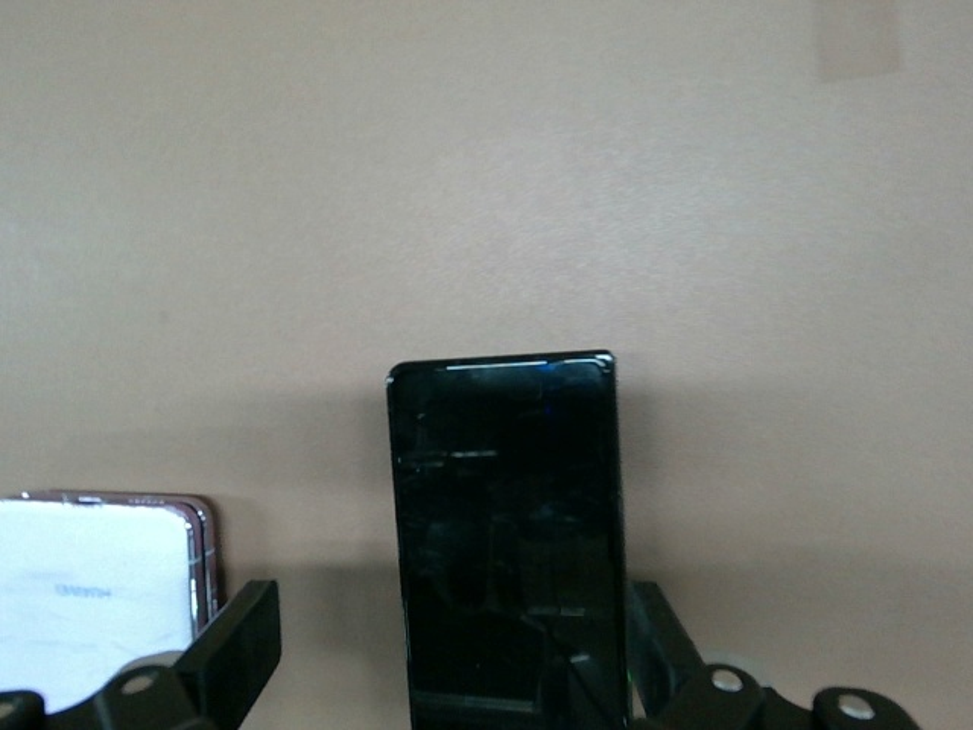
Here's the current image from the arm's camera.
Q1. The pale lilac-white phone at [95, 586] is the destination. Which way should the long slim black phone at [507, 533] be pushed: left or right?
A1. Left

Q2. would the gripper's fingertips end up short of the pale lilac-white phone at [95, 586] after going 0.7 inches forward? Yes or no?
A2. Yes

